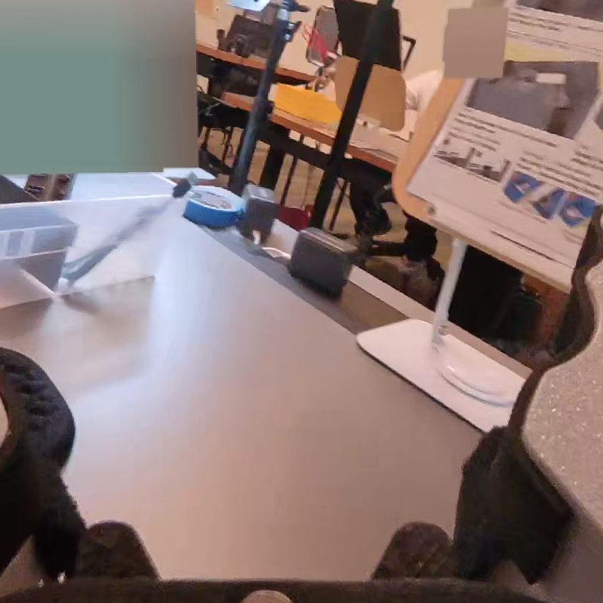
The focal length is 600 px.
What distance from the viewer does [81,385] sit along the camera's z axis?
45.2 cm

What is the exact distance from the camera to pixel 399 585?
59 millimetres

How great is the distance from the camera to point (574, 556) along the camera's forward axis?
7.0 cm

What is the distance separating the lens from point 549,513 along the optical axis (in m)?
0.071

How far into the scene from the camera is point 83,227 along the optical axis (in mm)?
521

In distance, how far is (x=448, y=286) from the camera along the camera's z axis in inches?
27.24

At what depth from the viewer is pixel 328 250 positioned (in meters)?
0.759
